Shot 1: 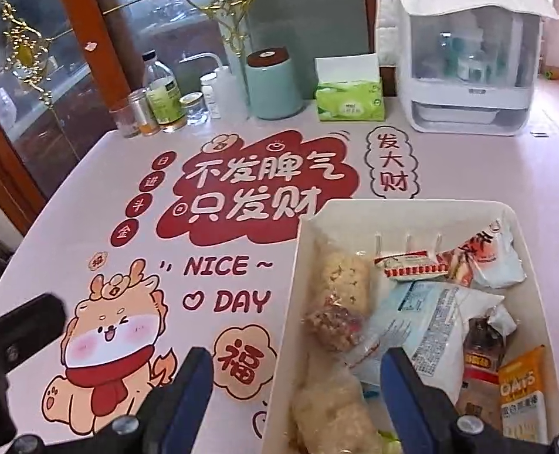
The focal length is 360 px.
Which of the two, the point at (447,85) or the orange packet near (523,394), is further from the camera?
The point at (447,85).
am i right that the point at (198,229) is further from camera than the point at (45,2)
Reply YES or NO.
NO.
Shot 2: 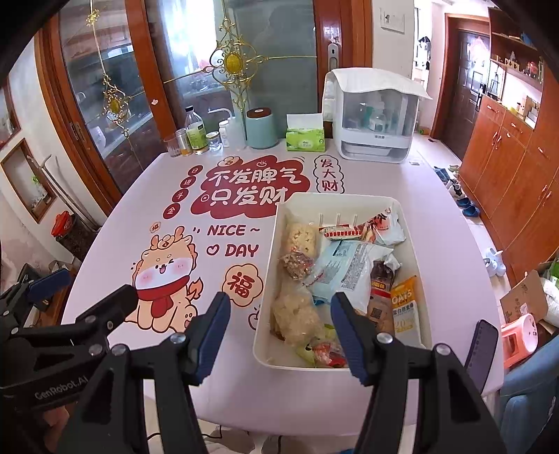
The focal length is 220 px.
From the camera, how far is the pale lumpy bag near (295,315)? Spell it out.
Three hundred one millimetres.
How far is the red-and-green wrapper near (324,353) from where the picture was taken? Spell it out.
Two hundred forty millimetres.
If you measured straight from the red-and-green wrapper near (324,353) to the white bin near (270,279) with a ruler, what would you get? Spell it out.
One hundred thirty-five millimetres.
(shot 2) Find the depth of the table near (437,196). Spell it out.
Five hundred five millimetres.
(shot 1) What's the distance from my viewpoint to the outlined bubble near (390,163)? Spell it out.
Five hundred sixty-eight millimetres.
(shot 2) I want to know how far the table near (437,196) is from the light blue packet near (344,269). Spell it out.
Four hundred forty-two millimetres.
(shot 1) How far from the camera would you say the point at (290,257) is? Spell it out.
Four hundred sixty-seven millimetres.
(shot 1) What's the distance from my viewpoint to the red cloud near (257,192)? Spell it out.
Five hundred seventy-four millimetres.
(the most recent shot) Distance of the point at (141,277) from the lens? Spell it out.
Four hundred twenty millimetres.
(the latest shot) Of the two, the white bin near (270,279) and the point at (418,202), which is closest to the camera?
The white bin near (270,279).
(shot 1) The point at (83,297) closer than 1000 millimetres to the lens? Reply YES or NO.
YES.
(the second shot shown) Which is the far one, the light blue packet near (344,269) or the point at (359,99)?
The point at (359,99).
